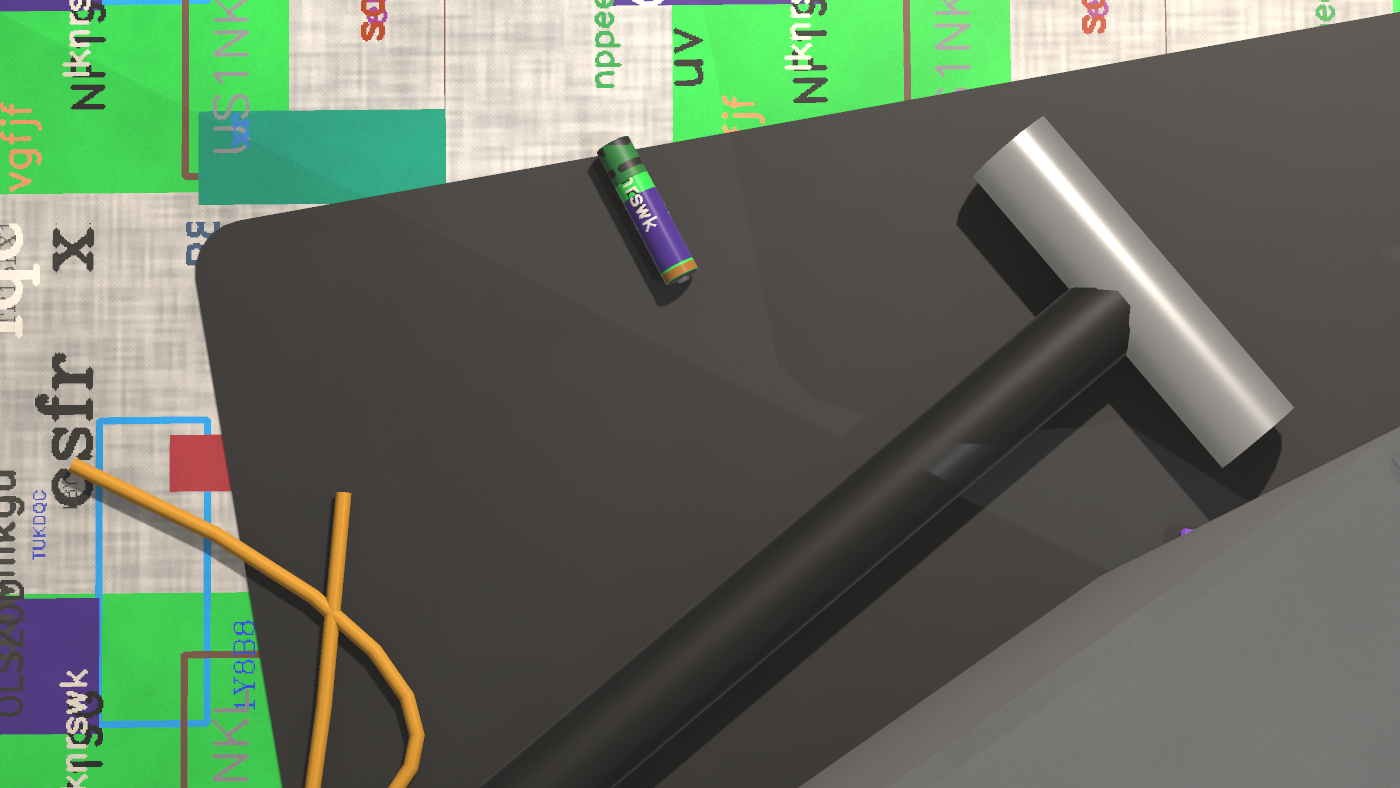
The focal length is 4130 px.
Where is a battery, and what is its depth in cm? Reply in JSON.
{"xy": [647, 210], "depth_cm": 119.0}
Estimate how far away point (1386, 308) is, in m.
1.198
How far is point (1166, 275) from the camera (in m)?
1.175
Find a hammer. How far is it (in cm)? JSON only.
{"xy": [933, 459], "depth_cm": 116.8}
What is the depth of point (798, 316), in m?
1.198
